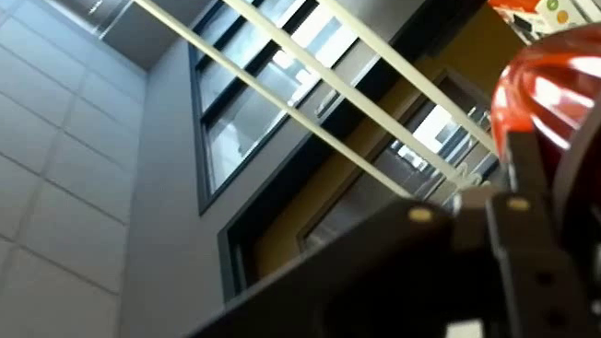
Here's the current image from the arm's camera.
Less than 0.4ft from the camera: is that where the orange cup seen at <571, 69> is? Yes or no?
no
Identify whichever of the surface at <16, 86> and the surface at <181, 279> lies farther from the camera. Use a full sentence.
Depth comparison of the surface at <16, 86> and the surface at <181, 279>: the farther is the surface at <16, 86>.
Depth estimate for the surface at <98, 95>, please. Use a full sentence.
In camera coordinates, the surface at <98, 95> has a depth of 16.8ft.
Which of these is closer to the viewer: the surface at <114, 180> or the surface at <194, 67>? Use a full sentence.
Between the surface at <194, 67> and the surface at <114, 180>, the nearer to the camera turns out to be the surface at <114, 180>.
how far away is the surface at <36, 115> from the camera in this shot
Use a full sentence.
The depth of the surface at <36, 115> is 14.1ft.
